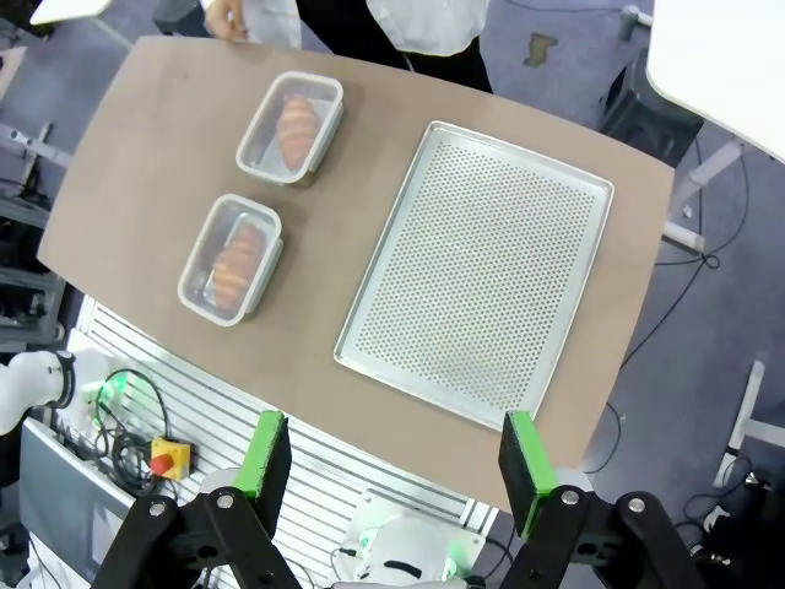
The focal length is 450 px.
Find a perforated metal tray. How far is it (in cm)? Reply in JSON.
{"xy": [478, 265], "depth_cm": 64.2}
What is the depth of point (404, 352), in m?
0.648
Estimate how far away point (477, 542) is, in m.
0.716
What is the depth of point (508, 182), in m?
0.647
